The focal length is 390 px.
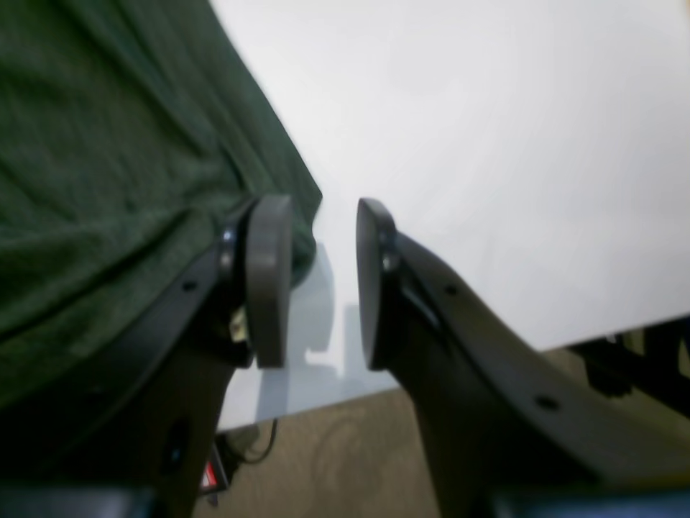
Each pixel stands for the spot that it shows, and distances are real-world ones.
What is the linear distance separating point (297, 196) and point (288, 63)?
0.053 meters

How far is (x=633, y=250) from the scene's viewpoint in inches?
7.26

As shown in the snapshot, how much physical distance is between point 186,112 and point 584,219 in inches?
6.89

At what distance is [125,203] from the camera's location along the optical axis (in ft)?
0.506

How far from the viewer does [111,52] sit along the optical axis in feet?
0.480

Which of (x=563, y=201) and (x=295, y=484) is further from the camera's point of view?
(x=295, y=484)

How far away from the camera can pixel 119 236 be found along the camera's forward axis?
151 millimetres

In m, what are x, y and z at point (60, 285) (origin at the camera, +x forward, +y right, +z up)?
(0.149, -0.114, -0.011)

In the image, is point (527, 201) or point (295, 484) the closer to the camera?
point (527, 201)

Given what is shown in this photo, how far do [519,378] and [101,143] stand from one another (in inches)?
6.59

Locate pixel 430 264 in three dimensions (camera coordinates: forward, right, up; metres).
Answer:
(0.089, 0.019, -0.001)

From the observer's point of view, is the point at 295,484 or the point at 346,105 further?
the point at 295,484

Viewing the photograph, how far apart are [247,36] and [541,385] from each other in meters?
0.157

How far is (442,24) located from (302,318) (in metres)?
0.134

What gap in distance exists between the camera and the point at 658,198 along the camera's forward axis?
0.182 metres

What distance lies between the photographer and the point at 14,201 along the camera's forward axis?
0.484 feet

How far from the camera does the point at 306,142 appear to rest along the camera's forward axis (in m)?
0.163

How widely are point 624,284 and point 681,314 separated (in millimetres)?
32

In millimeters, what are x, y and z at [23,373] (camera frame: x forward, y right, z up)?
(151, -131, -47)

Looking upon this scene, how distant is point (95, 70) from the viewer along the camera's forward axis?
0.149m

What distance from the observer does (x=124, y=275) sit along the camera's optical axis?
0.156 meters
